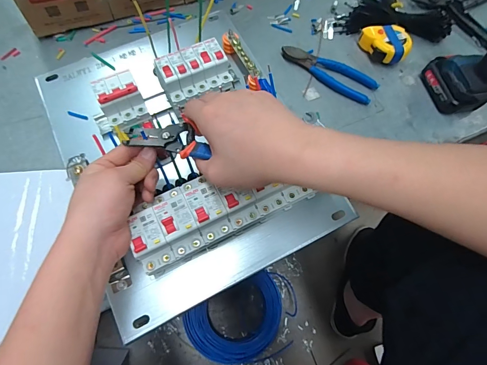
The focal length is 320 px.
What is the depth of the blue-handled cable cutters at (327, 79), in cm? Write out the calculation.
Opposite edges: (281, 53), (370, 99)
Physical size ≈ 16.4 cm
Apparent size = √((370 − 281)² + (99 − 53)²) = 100 px
Distance = focal length × physical size ÷ apparent size = 320 × 16.4 ÷ 100 = 52.5 cm
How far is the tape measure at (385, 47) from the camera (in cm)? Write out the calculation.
Opposite edges: (357, 44), (412, 44)
Physical size ≈ 9.4 cm
Apparent size = 412 − 357 = 55 px
Distance = focal length × physical size ÷ apparent size = 320 × 9.4 ÷ 55 = 54.7 cm
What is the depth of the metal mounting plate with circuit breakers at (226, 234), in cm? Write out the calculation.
Opposite edges: (111, 48), (239, 282)
Physical size ≈ 35.8 cm
Apparent size = √((239 − 111)² + (282 − 48)²) = 267 px
Distance = focal length × physical size ÷ apparent size = 320 × 35.8 ÷ 267 = 42.9 cm
